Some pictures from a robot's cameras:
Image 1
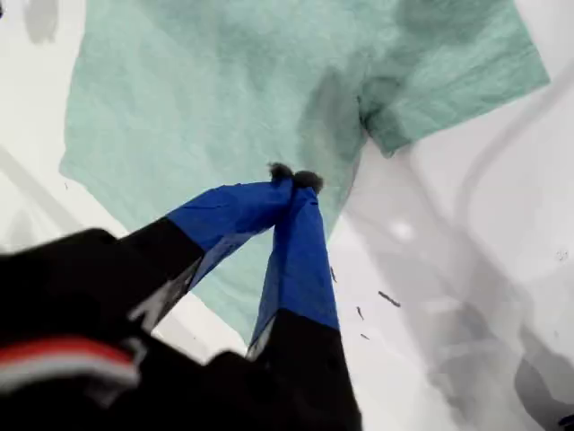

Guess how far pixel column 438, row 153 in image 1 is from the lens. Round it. 0.23m
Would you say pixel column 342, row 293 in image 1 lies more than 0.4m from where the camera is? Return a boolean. False
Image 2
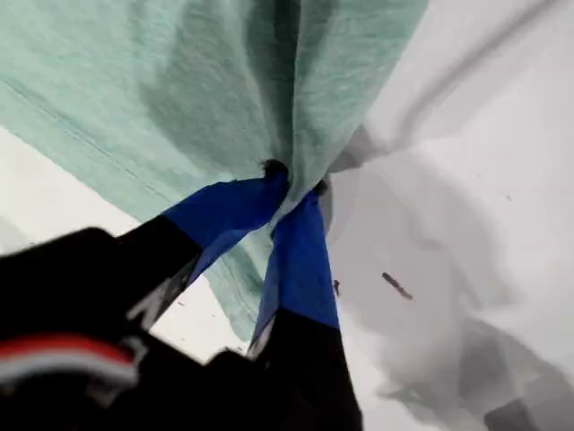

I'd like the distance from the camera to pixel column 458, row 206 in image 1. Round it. 0.23m
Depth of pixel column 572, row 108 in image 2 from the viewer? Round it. 0.10m
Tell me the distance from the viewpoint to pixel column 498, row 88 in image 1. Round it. 0.21m
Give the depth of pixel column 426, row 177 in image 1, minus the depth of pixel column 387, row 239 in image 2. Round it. 0.09m
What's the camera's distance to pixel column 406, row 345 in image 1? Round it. 0.27m
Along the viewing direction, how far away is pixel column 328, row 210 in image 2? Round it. 0.15m
